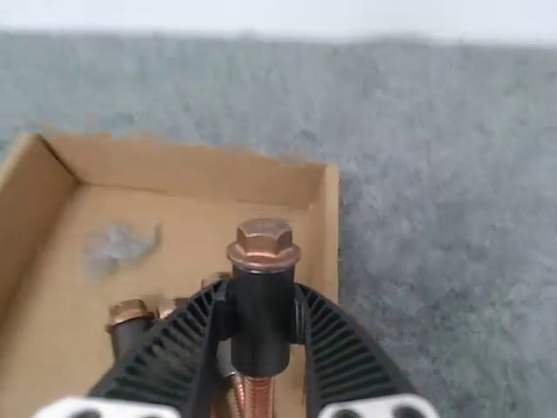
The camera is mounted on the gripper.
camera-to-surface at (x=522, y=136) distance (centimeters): 25.8
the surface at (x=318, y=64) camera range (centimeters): 29.4
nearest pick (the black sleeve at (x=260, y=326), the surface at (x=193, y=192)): black sleeve at (x=260, y=326)
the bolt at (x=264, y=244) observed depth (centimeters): 10.4
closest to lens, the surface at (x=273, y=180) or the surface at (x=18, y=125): surface at (x=273, y=180)
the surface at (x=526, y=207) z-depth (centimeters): 22.9
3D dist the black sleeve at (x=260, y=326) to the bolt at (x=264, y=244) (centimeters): 2.4
